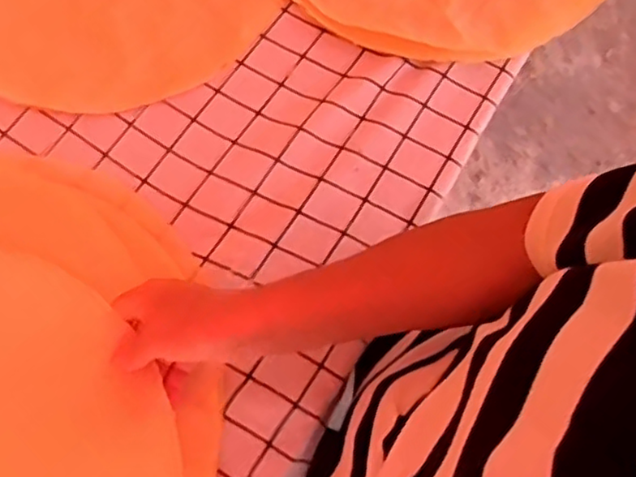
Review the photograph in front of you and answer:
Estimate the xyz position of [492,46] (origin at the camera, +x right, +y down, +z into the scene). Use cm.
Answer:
(15.7, -17.4, 55.9)

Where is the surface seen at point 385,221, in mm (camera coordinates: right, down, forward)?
(56, -16, 535)

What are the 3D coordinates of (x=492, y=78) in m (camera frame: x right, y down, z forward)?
(0.158, -0.146, 0.566)

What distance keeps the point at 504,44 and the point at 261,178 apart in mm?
252

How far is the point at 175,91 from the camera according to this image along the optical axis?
0.545 m

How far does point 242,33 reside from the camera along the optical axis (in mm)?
558

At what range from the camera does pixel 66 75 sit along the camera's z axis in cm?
53.6

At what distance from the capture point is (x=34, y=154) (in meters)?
0.519

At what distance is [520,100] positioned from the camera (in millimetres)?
1398

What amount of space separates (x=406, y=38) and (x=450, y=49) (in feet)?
0.132

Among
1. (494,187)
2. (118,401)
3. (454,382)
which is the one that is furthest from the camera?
(494,187)

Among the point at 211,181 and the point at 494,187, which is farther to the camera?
the point at 494,187

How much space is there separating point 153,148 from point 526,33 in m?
0.351

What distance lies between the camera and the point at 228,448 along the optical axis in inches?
19.37

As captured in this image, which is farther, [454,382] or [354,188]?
[354,188]

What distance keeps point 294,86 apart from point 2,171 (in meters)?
0.256

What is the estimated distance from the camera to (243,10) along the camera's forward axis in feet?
1.845

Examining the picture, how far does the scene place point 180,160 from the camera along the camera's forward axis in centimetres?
53.4

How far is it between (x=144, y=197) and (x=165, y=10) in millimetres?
180

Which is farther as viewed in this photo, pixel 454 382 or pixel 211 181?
pixel 211 181

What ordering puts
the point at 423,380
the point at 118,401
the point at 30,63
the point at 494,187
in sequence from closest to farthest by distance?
the point at 423,380
the point at 118,401
the point at 30,63
the point at 494,187

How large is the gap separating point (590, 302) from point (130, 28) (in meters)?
0.451

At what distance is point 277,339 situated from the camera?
435mm
